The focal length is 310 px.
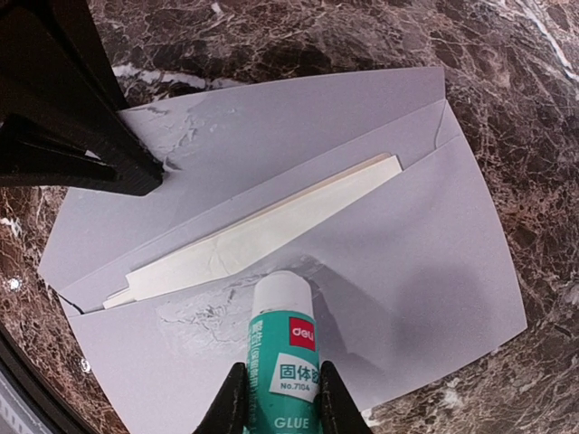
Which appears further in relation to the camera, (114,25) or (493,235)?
(114,25)

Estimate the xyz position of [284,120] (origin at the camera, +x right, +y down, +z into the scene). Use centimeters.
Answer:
(0.1, -3.6, 11.0)

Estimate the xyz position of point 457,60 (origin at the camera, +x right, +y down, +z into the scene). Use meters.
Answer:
(0.076, -0.068, 0.108)

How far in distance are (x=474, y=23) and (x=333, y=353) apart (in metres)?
0.162

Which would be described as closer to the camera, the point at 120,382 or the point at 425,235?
the point at 425,235

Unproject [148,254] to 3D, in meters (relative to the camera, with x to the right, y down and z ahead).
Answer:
(-0.059, 0.017, 0.130)

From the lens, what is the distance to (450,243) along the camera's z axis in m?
0.112

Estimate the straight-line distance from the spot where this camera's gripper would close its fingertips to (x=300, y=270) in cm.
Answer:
4.1

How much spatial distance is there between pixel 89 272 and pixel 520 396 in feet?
0.763

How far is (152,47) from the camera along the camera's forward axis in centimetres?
13.0

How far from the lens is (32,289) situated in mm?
151

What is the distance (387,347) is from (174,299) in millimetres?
95

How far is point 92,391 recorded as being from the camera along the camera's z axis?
5.78 inches

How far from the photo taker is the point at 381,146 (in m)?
0.114

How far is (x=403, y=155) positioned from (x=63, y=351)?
21.7 centimetres

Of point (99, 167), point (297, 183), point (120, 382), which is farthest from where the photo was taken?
point (120, 382)

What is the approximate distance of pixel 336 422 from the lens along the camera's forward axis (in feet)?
0.198

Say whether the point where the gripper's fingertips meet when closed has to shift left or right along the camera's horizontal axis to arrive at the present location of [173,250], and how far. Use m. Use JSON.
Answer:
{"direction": "left", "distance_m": 0.047}

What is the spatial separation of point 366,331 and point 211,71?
0.426 feet

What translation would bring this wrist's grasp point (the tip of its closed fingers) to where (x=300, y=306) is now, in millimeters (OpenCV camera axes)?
(6, -23, 3)

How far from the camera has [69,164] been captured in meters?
0.090

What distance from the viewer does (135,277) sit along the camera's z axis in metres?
0.133

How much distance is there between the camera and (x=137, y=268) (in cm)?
13.2

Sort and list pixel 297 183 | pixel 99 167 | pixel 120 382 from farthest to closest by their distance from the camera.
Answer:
1. pixel 120 382
2. pixel 297 183
3. pixel 99 167

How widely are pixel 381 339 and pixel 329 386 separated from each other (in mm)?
51

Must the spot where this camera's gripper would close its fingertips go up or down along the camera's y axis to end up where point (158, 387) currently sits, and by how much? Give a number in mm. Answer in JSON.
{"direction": "down", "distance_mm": 36}

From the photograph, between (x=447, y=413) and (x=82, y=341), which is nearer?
(x=447, y=413)
